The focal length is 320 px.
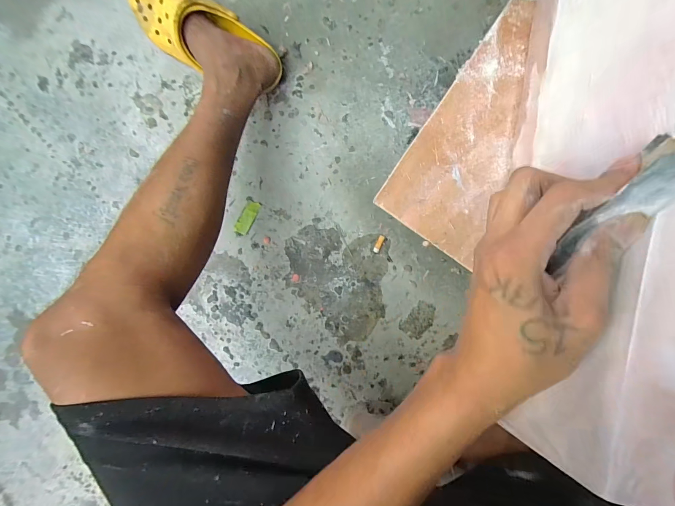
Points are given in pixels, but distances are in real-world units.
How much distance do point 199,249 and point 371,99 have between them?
0.40m

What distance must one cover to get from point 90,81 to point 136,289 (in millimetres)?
510

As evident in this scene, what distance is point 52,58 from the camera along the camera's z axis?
58.9cm

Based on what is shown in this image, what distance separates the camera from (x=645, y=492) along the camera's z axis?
0.18m

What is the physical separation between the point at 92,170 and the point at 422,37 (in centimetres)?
64.3

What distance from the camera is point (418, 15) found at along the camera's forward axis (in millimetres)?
561

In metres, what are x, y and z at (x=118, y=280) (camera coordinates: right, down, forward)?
(-0.219, 0.027, 0.320)

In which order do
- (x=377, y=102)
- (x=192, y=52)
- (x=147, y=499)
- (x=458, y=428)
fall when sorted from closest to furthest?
(x=458, y=428) → (x=147, y=499) → (x=192, y=52) → (x=377, y=102)

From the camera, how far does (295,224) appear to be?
58.3cm

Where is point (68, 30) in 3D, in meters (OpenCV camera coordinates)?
(-0.491, -0.405, 0.584)

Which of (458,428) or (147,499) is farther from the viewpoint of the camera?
(147,499)

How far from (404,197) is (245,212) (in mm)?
355

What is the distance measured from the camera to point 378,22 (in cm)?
56.3

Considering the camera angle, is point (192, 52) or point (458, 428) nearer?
point (458, 428)

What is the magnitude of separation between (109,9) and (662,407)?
2.852ft

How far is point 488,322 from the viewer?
0.601ft

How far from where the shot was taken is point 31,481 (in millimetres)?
592

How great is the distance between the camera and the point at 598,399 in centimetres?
19.4

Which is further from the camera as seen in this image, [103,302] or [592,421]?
[103,302]

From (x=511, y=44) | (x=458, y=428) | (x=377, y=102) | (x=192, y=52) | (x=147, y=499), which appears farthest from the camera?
(x=377, y=102)

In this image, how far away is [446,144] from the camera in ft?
1.03

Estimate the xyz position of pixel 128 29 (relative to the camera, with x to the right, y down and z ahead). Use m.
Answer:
(-0.374, -0.399, 0.572)

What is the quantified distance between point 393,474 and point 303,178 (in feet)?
1.56
